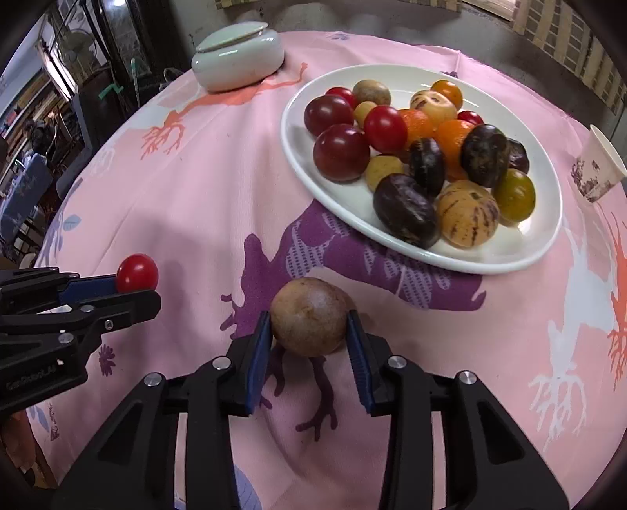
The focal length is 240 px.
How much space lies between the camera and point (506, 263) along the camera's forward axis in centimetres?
10.1

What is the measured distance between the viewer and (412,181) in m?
0.120

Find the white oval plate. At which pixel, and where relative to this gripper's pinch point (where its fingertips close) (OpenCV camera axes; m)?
(470, 267), offset (0.081, -0.031, -0.025)

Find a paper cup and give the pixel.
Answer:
(597, 172)

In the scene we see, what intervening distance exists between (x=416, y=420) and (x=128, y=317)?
0.129m

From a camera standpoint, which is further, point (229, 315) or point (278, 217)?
point (278, 217)

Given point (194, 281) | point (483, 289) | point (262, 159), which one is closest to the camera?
point (483, 289)

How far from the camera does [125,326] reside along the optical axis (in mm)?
91

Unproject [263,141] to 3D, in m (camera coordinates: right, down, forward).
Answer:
(-0.043, -0.105, 0.199)

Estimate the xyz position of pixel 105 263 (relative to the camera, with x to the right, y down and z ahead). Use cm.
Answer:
(-20.3, 0.7, 17.4)

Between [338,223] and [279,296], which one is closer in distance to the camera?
[279,296]

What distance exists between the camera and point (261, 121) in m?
0.212

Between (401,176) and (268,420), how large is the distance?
157 millimetres

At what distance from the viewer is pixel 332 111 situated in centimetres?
15.7

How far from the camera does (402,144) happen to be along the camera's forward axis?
0.135m

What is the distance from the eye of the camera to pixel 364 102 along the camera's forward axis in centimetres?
17.4

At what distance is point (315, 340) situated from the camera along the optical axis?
110mm

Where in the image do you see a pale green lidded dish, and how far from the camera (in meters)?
(237, 54), 0.217 meters

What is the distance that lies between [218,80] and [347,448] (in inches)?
15.96

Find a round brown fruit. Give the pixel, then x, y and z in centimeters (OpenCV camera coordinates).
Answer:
(309, 316), at (-0.1, 2.8, 11.0)

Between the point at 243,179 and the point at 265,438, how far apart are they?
0.604 ft
